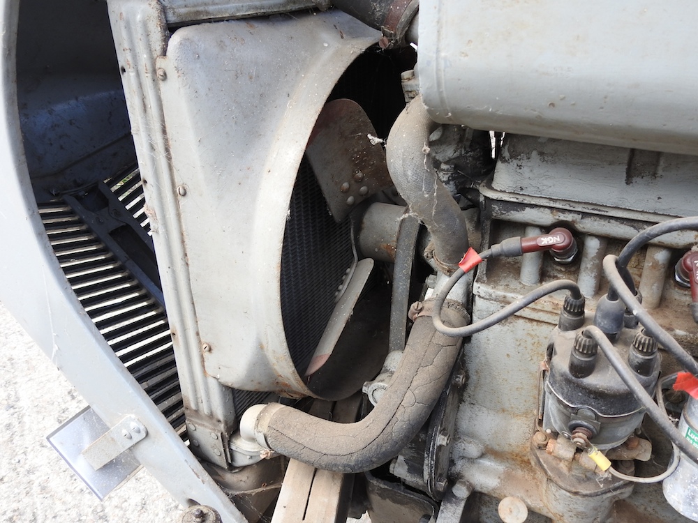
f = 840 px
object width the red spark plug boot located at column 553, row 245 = 22 millimeters
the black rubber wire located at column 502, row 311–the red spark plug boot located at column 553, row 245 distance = 69 millimeters
